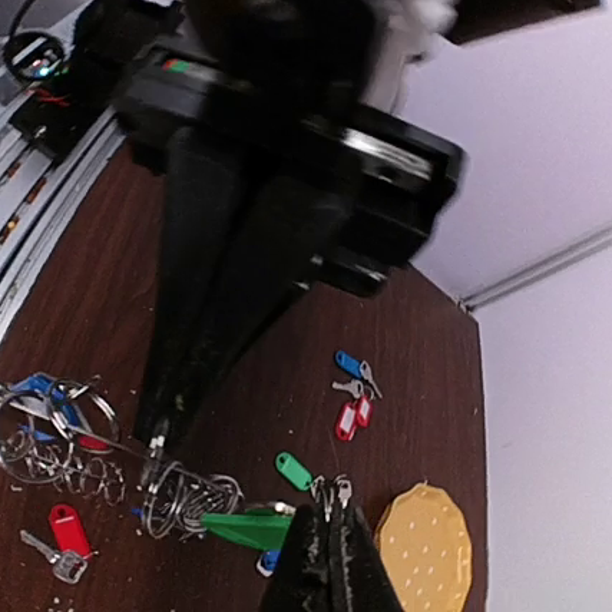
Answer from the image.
In a camera frame with z pointing forward, is the z-offset from the red-tagged key located at [65, 519] to the green-tagged key located at [291, 469] negative or positive?
Answer: Positive.
If they were exactly equal in size, which would fill more of the frame: the green-tagged key located at [291, 469] or the red-tagged key located at [65, 519]?
Answer: The red-tagged key.
Would a block dropped immediately to the image-left of the green-tagged key located at [291, 469] crowd the space between the green-tagged key located at [291, 469] and the red-tagged key located at [65, 519]?
Answer: Yes.
If the red-tagged key located at [65, 519] were knocked directly away from the green-tagged key located at [291, 469], would it slide toward the right or left edge of the picture?
Answer: Left.
